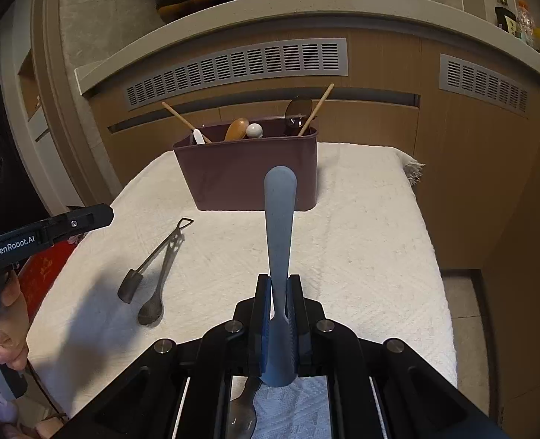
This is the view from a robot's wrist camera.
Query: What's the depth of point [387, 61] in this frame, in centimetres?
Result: Approximately 31.5 centimetres.
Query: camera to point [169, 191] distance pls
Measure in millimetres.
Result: Approximately 395 millimetres.
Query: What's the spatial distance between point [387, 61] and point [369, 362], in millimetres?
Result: Approximately 469 millimetres.
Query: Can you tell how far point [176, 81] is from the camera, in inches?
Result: Approximately 17.6 inches.
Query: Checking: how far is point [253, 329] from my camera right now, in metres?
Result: Approximately 0.076 metres.
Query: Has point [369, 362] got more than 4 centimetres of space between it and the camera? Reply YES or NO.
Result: YES.
